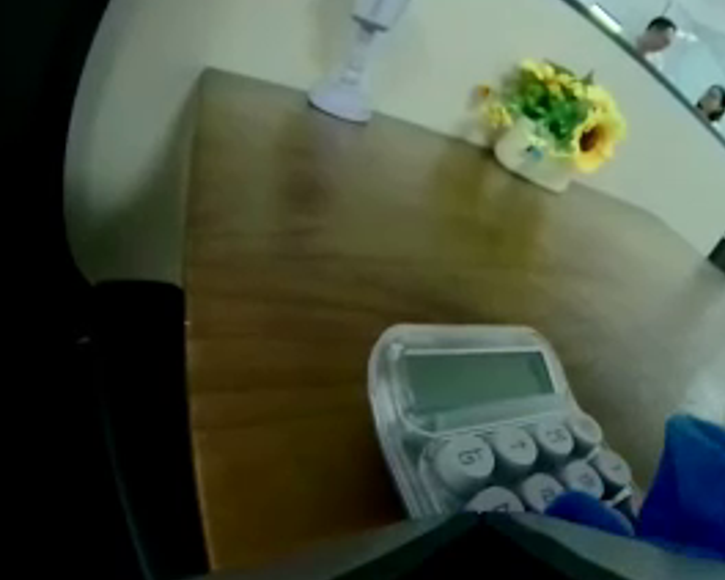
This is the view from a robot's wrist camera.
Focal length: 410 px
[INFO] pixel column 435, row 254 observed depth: 28.4 centimeters
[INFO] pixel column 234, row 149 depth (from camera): 31.3 centimeters
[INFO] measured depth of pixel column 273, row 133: 36.5 centimeters
